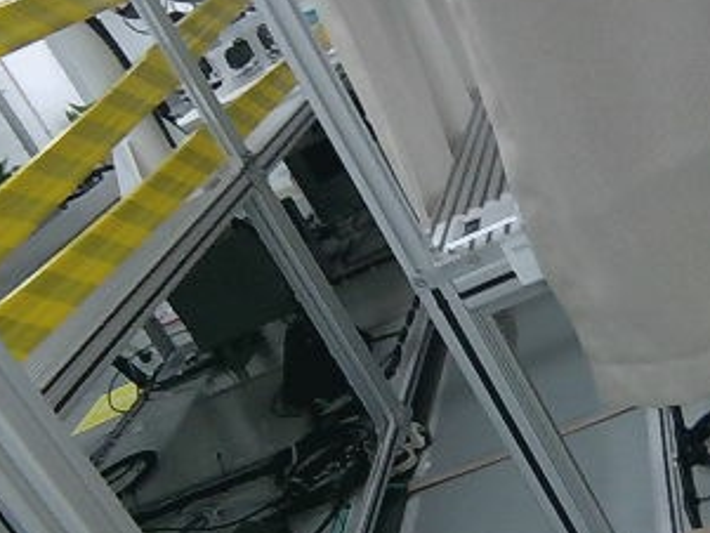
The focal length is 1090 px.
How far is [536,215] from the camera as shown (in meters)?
1.038

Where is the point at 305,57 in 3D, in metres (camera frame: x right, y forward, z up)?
(-0.045, 1.022, 0.193)

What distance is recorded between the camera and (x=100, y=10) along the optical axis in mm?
2118

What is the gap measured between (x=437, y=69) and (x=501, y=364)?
0.445 meters

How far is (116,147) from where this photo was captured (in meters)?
2.182

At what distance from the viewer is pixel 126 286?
1.810m

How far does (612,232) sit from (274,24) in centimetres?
36.7

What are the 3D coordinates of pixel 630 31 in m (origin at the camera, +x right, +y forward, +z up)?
(0.245, 0.961, 0.209)

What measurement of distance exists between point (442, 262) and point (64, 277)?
0.809 m

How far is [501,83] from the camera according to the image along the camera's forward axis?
99.9 cm

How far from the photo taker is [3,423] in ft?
1.655

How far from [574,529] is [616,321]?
11.26 inches

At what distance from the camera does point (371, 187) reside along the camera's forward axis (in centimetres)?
107.5

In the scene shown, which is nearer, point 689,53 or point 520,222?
point 689,53

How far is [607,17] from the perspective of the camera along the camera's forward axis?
3.152 feet

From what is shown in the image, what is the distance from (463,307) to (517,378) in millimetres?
106

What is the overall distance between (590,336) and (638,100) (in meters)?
0.244

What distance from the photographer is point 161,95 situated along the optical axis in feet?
7.202

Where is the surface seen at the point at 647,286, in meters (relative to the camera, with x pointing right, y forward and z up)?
(0.281, 1.035, -0.019)
